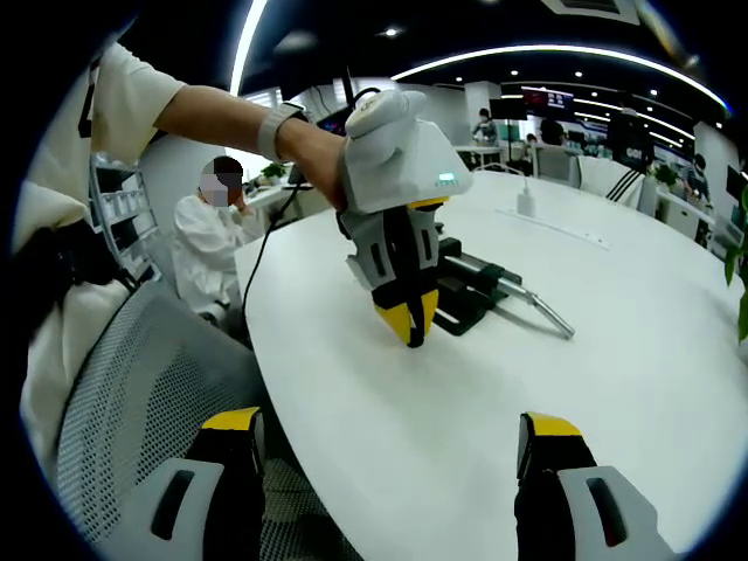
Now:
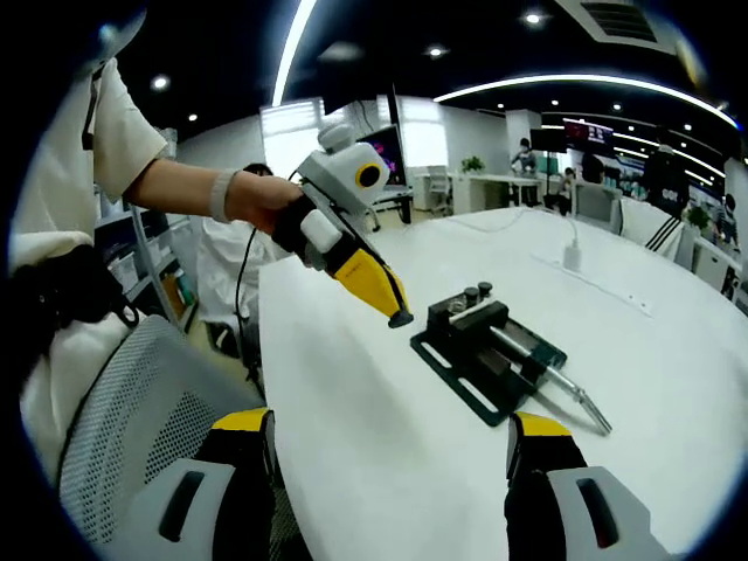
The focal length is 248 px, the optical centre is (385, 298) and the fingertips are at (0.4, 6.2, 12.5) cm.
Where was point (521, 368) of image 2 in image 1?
[477, 286]
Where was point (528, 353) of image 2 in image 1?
[479, 270]
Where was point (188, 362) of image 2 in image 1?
[184, 320]
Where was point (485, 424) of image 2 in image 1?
[449, 334]
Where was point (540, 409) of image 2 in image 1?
[502, 321]
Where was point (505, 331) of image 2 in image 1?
[459, 259]
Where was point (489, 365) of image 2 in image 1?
[445, 284]
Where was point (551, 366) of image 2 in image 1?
[502, 279]
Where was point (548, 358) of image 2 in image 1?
[498, 272]
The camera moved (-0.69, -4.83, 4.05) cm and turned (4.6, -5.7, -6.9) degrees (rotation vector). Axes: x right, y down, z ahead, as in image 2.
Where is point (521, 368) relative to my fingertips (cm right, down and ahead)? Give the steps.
Match in image 1: (477, 286)
Lens distortion: too large to triangulate
Estimated depth ≈ 20.8 cm
Right of the camera ≈ 13.2 cm
Down from the camera ≈ 6.8 cm
From the fingertips = (right, down, depth) - fingertips = (13.2, 6.8, 20.8) - (0.4, 6.2, 12.5) = (12.8, 0.6, 8.3) cm
Would the fingertips close on that exact spot? no
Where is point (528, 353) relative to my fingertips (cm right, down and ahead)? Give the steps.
Match in image 1: (479, 270)
Lens distortion: too large to triangulate
Estimated depth ≈ 20.7 cm
Right of the camera ≈ 13.8 cm
Down from the camera ≈ 5.3 cm
From the fingertips = (right, down, depth) - fingertips = (13.8, 5.3, 20.7) - (0.4, 6.2, 12.5) = (13.4, -0.9, 8.2) cm
Would the fingertips close on that exact spot? no
